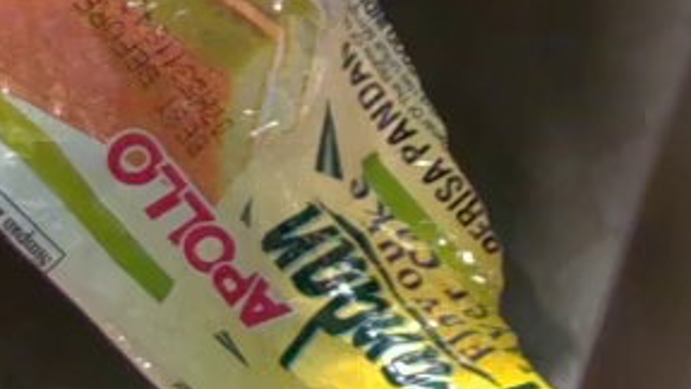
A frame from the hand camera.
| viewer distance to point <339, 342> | 106 millimetres. |
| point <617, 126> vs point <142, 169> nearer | Point <142, 169>. |
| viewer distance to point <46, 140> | 88 millimetres. |
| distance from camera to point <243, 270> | 100 millimetres. |
